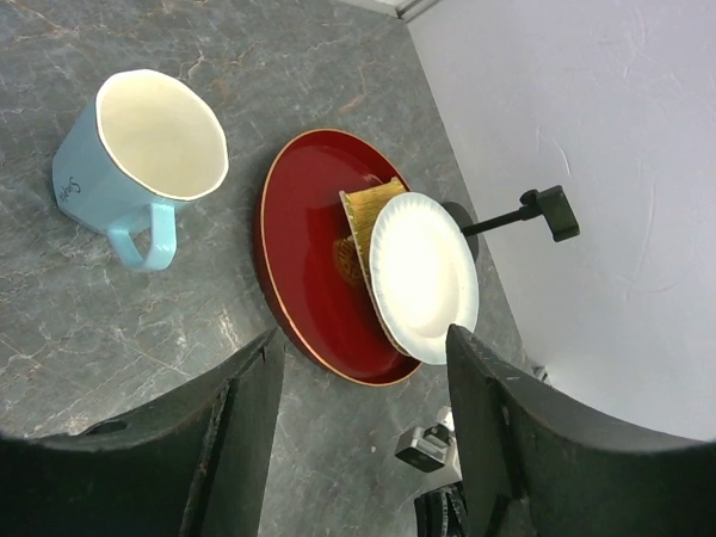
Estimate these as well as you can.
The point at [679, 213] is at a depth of 71 cm.
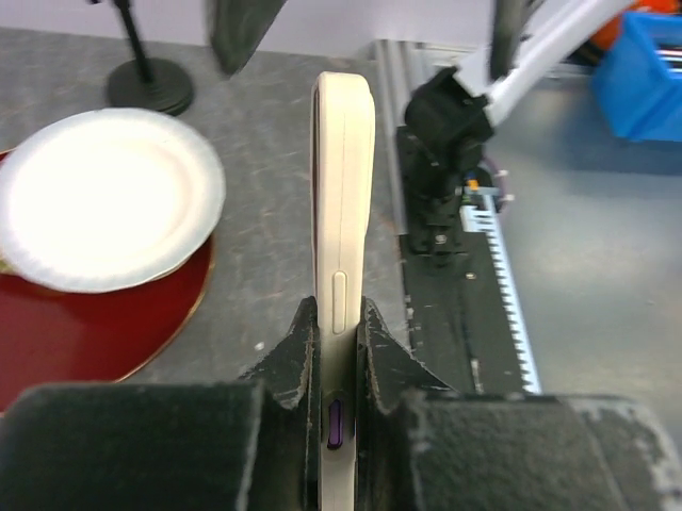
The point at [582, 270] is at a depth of 50 cm.
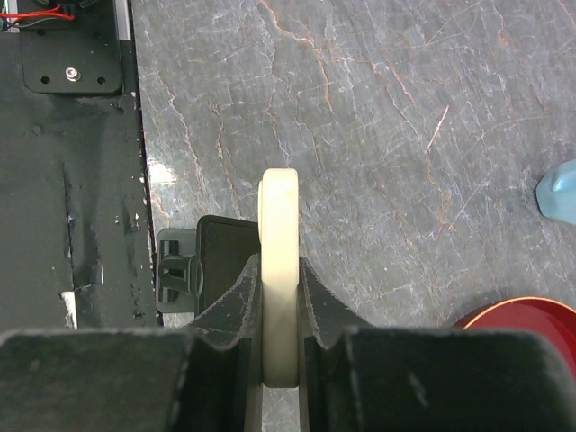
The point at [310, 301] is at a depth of 10 cm.
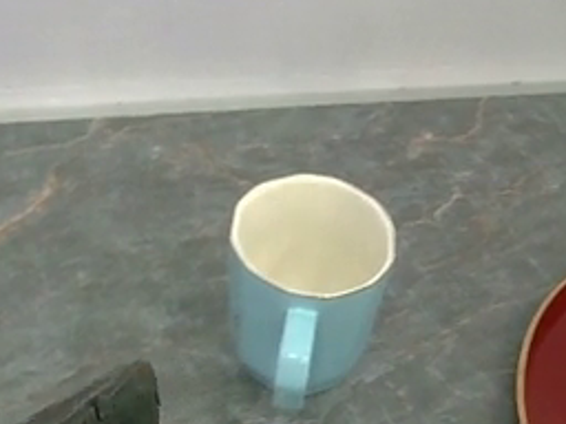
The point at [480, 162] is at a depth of 66 cm.
